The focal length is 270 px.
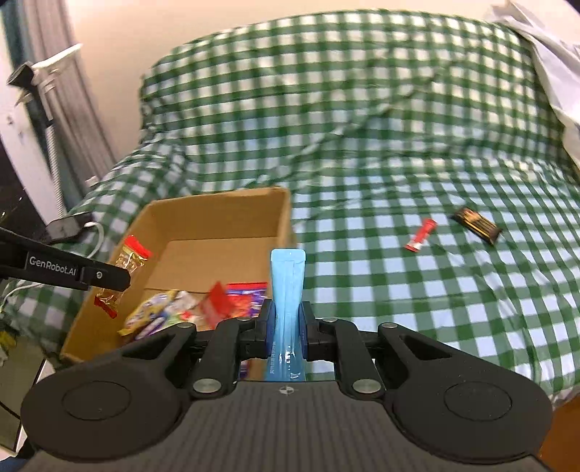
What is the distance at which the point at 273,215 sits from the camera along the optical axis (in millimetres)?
463

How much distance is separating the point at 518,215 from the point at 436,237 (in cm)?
24.0

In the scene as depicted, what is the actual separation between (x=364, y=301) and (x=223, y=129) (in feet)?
1.878

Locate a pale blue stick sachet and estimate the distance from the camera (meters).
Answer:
(288, 286), 0.147 meters

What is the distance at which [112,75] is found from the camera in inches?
29.42

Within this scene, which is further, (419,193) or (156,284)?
(419,193)

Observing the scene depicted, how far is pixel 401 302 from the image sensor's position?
375 mm

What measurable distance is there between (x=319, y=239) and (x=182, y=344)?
17.78 inches

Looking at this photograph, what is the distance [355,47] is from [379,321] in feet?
2.050

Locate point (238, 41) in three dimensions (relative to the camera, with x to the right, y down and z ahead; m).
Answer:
(-0.128, -0.531, 0.564)

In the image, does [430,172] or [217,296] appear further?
[430,172]

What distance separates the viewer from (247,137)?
2.259ft

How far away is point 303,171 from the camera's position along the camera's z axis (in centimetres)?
66.2

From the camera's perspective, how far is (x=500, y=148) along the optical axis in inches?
22.17

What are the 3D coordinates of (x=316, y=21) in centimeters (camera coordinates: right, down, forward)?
(7.6, -56.2, 51.9)

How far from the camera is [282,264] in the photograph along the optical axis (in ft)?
0.531

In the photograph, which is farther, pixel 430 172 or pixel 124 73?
pixel 124 73

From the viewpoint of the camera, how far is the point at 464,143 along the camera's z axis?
0.579 m
